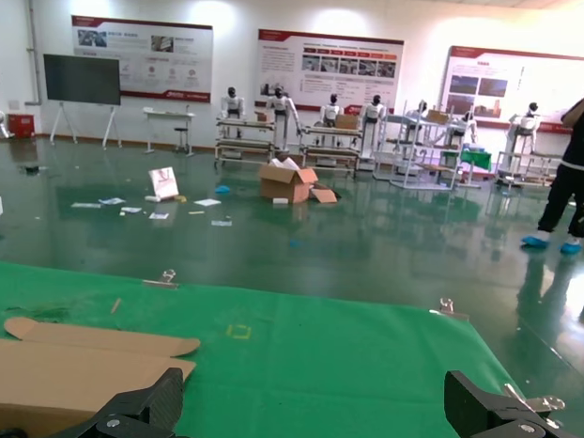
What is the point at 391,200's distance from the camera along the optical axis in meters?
4.786

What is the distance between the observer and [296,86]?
638.7cm

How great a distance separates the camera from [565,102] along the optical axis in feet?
19.475

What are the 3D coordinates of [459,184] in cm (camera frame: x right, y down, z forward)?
(276.1, -56.4, 604.2)

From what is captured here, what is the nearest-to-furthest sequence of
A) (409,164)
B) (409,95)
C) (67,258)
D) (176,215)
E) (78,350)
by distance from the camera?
(78,350) < (67,258) < (176,215) < (409,164) < (409,95)

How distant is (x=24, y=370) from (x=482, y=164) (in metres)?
6.467

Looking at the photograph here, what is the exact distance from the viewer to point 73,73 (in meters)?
6.415

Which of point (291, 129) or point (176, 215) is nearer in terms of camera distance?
point (176, 215)

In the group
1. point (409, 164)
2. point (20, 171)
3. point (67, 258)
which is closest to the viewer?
point (67, 258)

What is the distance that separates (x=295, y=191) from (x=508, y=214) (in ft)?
8.909

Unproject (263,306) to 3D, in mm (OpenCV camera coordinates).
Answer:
(-55, 170, 710)

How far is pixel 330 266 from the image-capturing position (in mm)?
2738

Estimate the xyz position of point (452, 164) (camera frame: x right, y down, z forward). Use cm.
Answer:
(257.9, -88.5, 591.2)

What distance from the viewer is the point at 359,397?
1.669 feet

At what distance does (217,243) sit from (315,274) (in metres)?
0.863

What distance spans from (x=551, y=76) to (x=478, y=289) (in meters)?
5.140

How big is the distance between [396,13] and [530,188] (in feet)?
12.104

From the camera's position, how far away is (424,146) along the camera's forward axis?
219.77 inches

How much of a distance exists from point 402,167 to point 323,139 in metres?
1.378

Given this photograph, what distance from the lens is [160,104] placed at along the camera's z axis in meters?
6.605

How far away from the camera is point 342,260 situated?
2872mm

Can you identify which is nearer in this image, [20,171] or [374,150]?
[20,171]

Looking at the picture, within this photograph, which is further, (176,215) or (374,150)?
(374,150)
